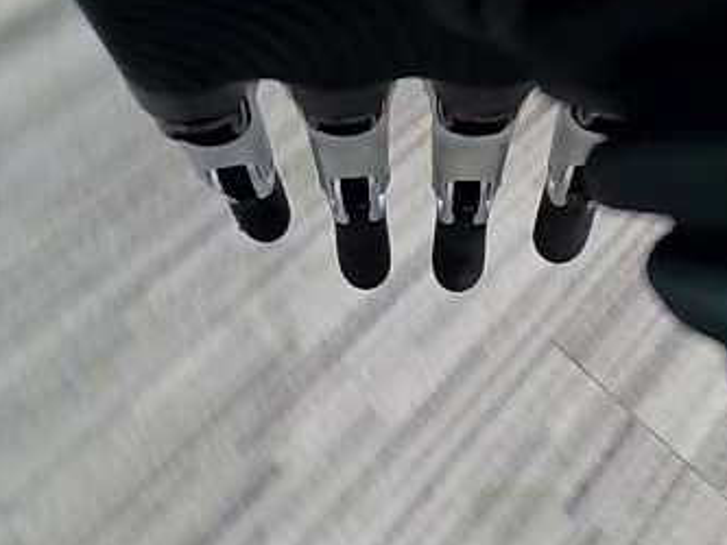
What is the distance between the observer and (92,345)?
0.584m

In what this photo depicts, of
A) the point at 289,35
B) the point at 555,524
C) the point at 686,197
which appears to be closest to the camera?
the point at 686,197

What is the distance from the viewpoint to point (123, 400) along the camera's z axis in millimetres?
573

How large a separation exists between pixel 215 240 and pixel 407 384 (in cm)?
21.2

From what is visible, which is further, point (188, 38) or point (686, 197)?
point (188, 38)

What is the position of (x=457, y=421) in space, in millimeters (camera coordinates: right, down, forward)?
(85, 135, 600)

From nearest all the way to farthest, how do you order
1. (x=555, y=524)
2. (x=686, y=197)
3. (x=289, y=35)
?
(x=686, y=197) → (x=289, y=35) → (x=555, y=524)

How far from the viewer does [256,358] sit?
598 millimetres

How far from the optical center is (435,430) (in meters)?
0.595

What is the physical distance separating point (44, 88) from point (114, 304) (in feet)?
0.667

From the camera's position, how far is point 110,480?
1.810 ft

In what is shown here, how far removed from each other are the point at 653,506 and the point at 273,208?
0.558 meters

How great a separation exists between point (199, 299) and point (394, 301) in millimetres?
170

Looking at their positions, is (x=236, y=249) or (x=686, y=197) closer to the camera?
(x=686, y=197)

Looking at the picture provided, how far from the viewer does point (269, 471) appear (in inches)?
22.34

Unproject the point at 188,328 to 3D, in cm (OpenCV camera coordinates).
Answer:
(-14.7, 4.9, 59.9)

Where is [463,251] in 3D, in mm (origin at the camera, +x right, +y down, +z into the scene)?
(29, -6, 197)

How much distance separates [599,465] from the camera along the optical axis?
1.975 ft

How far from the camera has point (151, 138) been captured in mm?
649

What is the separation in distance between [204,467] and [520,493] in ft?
0.903

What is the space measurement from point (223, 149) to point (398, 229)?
514 millimetres

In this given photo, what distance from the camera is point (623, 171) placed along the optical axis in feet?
0.216
